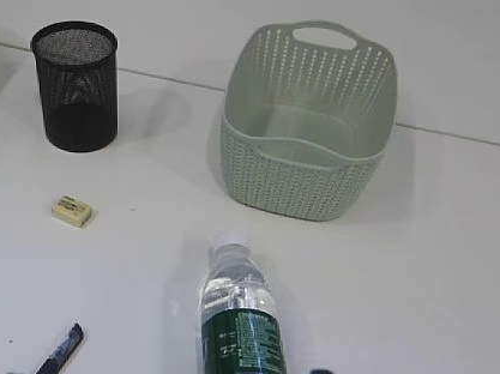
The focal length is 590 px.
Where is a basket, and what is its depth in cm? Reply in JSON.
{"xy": [308, 113], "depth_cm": 68.4}
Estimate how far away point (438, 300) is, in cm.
52.1
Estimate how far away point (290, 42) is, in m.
0.646
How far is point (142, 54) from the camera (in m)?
0.758
